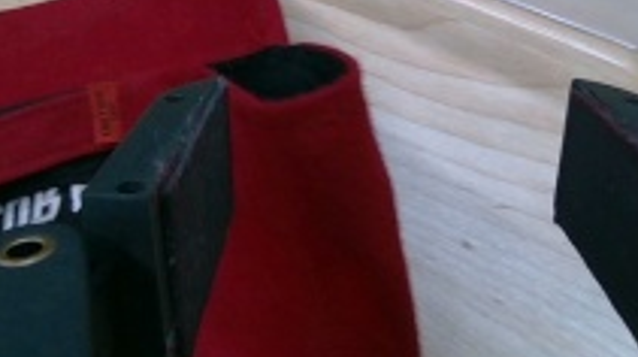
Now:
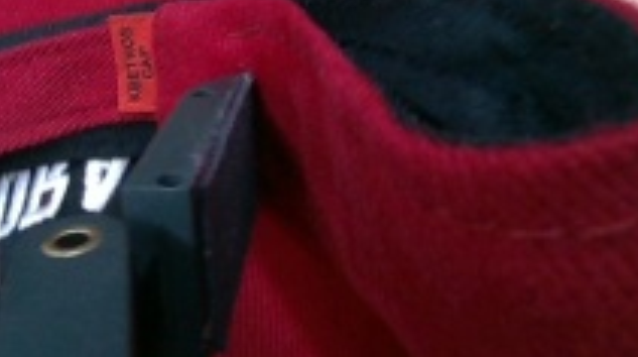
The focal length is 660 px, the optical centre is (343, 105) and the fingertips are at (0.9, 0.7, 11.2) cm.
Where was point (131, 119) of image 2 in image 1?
[102, 149]
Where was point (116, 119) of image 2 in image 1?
[92, 150]
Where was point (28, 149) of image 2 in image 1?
[32, 175]
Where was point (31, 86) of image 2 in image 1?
[34, 132]
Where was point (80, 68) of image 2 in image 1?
[67, 118]
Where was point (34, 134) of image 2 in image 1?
[37, 163]
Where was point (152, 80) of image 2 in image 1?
[117, 122]
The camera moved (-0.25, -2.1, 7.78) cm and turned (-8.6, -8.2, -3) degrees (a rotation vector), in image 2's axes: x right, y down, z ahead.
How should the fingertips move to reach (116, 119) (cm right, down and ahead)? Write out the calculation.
Match in image 1: (92, 150)
Lens distortion: small
Without the rotation = (92, 150) rotated by (8.6, 8.2, 3) degrees = (195, 41)
Parallax in x = 195 - 116 = 79 px
Pixels from centre = 195 - 343 = -148 px
Depth = (focal length * move right - pixels from centre * move ahead) / parallax = (660 * (-0.25) - (-148) * 7.78) / 79 = (-165 - (-1151.44)) / 79 = 986.44 / 79 = 12.5 cm
Right of the camera = (x - centre x) * depth / focal length = (116 - 343) * 12.5 / 660 = -4.3 cm
Down from the camera = (y - centre y) * depth / focal length = (119 - 105) * 12.5 / 660 = 0.3 cm
From the fingertips = (right, down, depth) - fingertips = (-4.3, 0.3, 12.5) - (0.9, 0.7, 11.2) = (-5.2, -0.4, 1.3) cm
Between the fingers? no
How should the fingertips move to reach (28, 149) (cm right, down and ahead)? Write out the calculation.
Match in image 1: (32, 175)
Lens distortion: small
Without the rotation = (32, 175) rotated by (8.6, 8.2, 3) degrees = (141, 61)
Parallax in x = 141 - 28 = 113 px
Pixels from centre = 141 - 343 = -202 px
Depth = (focal length * move right - pixels from centre * move ahead) / parallax = (660 * (-0.25) - (-202) * 7.78) / 113 = (-165 - (-1571.56)) / 113 = 1406.56 / 113 = 12.4 cm
Right of the camera = (x - centre x) * depth / focal length = (28 - 343) * 12.4 / 660 = -5.9 cm
Down from the camera = (y - centre y) * depth / focal length = (149 - 105) * 12.4 / 660 = 0.8 cm
From the fingertips = (right, down, depth) - fingertips = (-5.9, 0.8, 12.4) - (0.9, 0.7, 11.2) = (-6.8, 0.1, 1.2) cm
Between the fingers? no
